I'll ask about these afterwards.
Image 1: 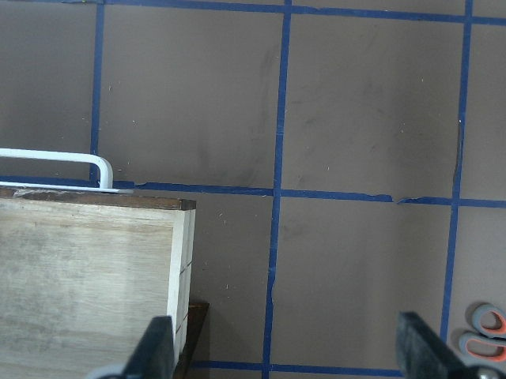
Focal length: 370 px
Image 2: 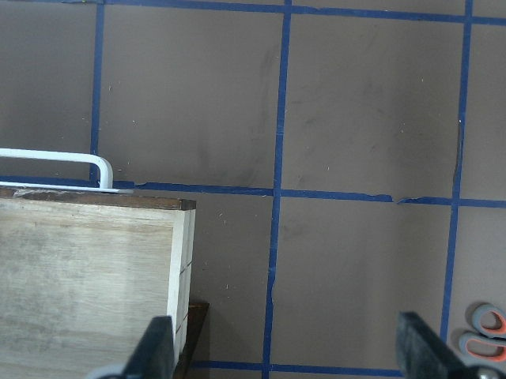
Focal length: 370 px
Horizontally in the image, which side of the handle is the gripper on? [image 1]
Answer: right
